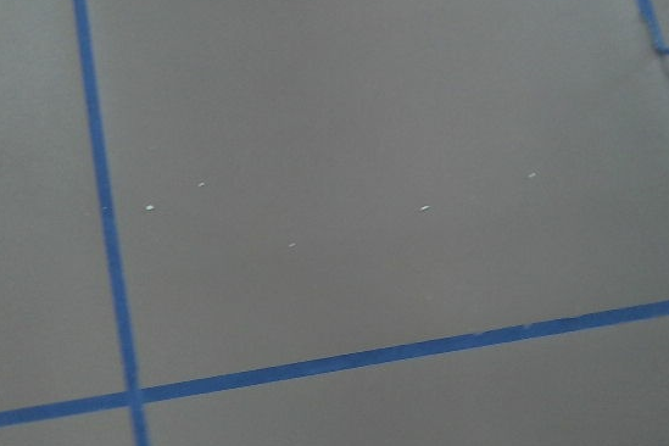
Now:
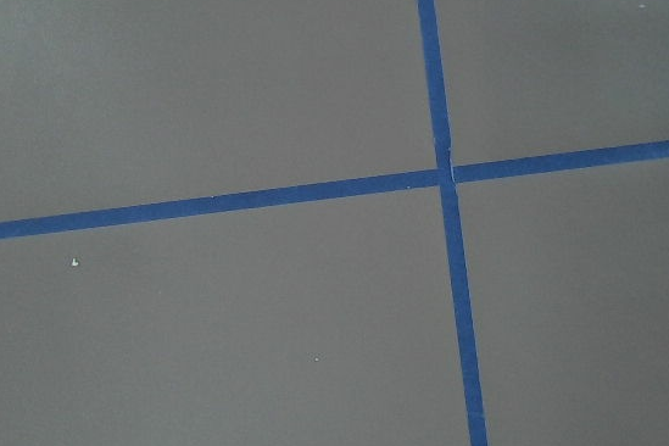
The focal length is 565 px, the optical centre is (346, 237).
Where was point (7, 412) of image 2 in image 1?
out of view
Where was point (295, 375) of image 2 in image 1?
out of view
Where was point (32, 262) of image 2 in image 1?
out of view
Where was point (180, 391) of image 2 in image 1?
out of view
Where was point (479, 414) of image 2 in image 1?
out of view
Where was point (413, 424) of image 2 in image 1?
out of view
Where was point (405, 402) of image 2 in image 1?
out of view
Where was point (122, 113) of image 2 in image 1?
out of view
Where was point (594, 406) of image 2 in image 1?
out of view
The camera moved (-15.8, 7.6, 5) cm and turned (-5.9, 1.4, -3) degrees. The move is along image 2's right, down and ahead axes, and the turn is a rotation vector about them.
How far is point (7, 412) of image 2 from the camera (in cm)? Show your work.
In image 1: out of view, so can't triangulate
Depth: about 34.1 cm
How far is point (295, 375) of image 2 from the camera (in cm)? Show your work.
In image 1: out of view, so can't triangulate
Depth: about 33.4 cm
